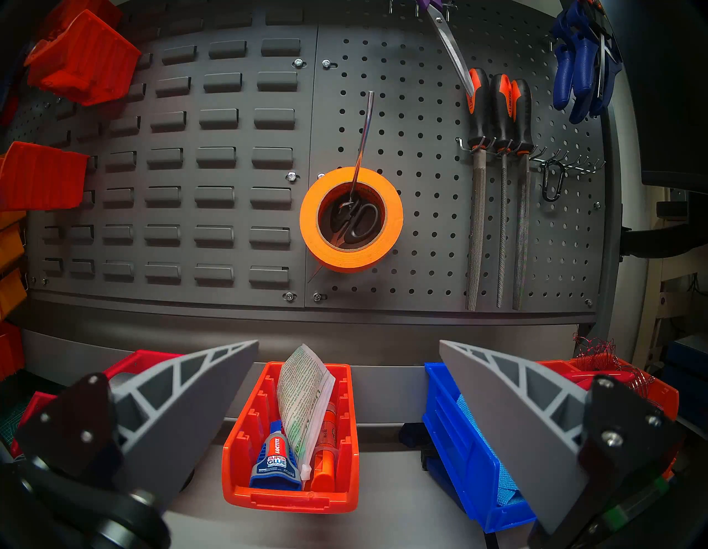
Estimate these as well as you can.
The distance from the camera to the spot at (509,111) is 31.4 cm.
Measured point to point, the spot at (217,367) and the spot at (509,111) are 41.9 cm apart.
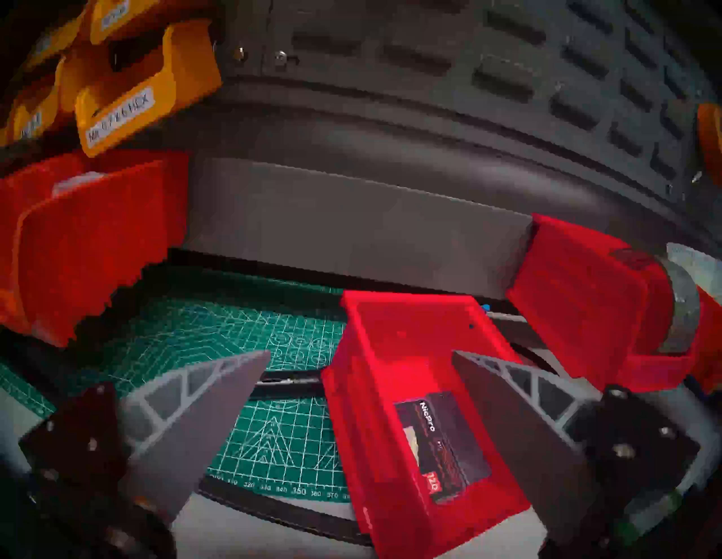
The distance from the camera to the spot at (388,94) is 20.1 cm.
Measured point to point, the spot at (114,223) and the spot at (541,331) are 29.1 cm apart.
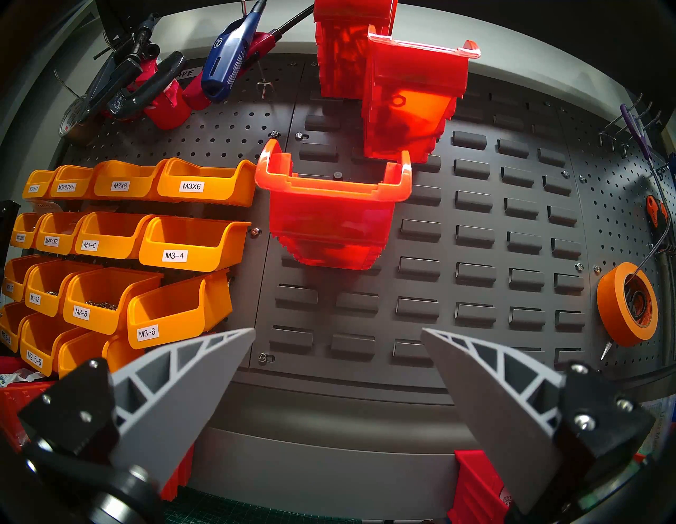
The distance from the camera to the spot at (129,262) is 32.1 cm.
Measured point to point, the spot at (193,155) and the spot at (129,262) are 17.9 cm apart.
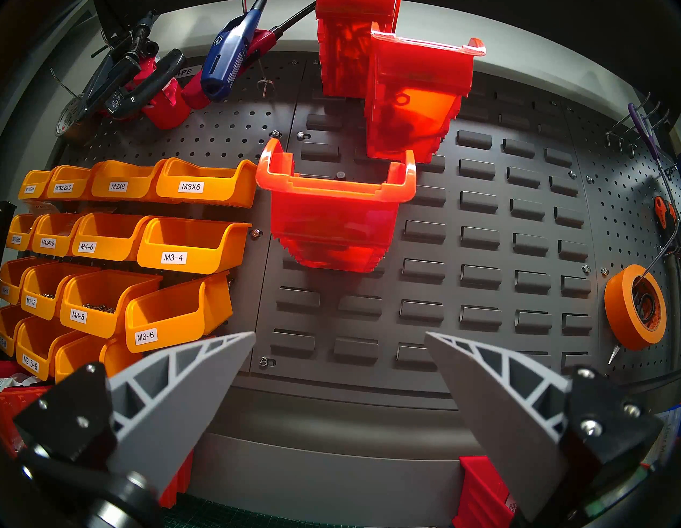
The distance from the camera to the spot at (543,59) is 43.5 cm.
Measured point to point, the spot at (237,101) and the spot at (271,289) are 30.4 cm apart.
